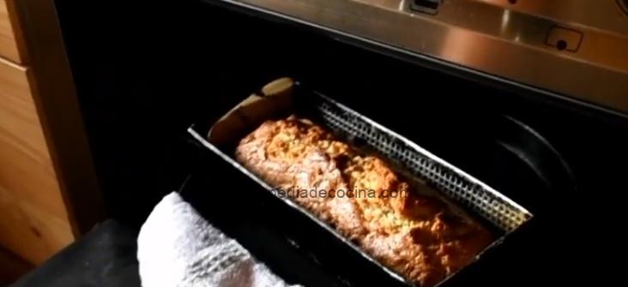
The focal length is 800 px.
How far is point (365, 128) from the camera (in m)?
0.757
